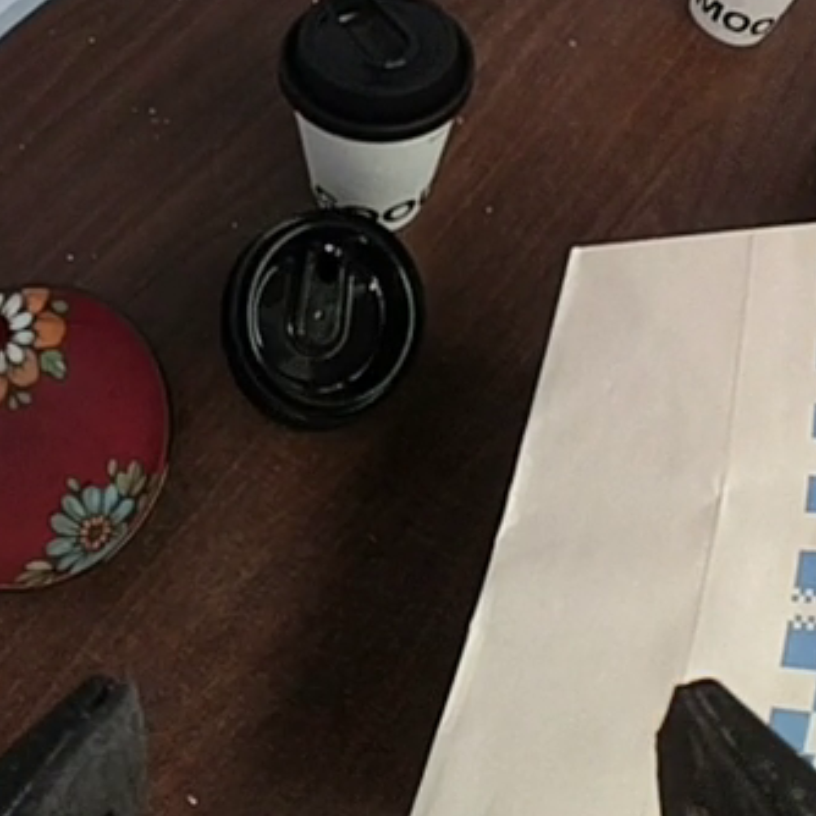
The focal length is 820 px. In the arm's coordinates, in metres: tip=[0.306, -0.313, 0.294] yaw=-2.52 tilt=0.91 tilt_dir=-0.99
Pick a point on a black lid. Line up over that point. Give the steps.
Black lid: pixel (321, 304)
Where the gripper would land: (373, 712)
Gap right in the image ~ -0.027 m
Gap up in the image ~ 0.172 m
Image right, in the arm's axes = (cos(yaw), sin(yaw)) = (cos(-2.52), sin(-2.52)) = (-0.813, -0.582)
Image up, in the arm's axes = (-sin(yaw), cos(yaw)) = (0.582, -0.813)
Move = gap right * image right + gap up * image up = -0.027 * (-0.813, -0.582) + 0.172 * (0.582, -0.813) = (0.122, -0.124) m
Target = tip + move = (0.306, -0.313) + (0.122, -0.124) = (0.428, -0.437) m
Length of the move = sqrt(0.122**2 + (-0.124)**2) = 0.174 m
Lined up already (within 0.02 m)? 0.174 >= 0.02, so no
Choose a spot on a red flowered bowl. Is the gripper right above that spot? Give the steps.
Red flowered bowl: pixel (28, 406)
Where the gripper would land: (373, 712)
Gap right in the image ~ -0.177 m
Gap up in the image ~ 0.137 m
Image right, in the arm's axes = (cos(yaw), sin(yaw)) = (cos(-2.52), sin(-2.52)) = (-0.813, -0.582)
Image up, in the arm's axes = (-sin(yaw), cos(yaw)) = (0.582, -0.813)
Move = gap right * image right + gap up * image up = -0.177 * (-0.813, -0.582) + 0.137 * (0.582, -0.813) = (0.224, -0.008) m
Target = tip + move = (0.306, -0.313) + (0.224, -0.008) = (0.530, -0.321) m
Length of the move = sqrt(0.224**2 + (-0.008)**2) = 0.224 m
Lined up (within 0.02 m)? 0.224 >= 0.02, so no
